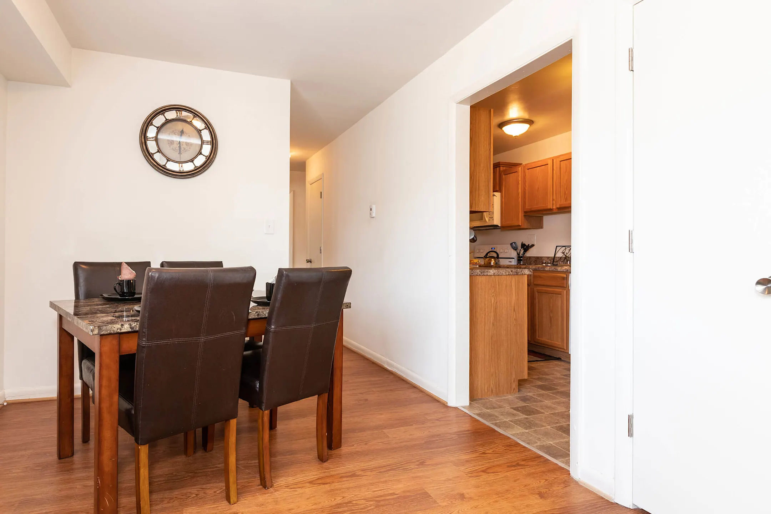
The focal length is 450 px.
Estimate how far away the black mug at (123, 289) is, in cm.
231.1
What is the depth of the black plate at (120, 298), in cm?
233.8
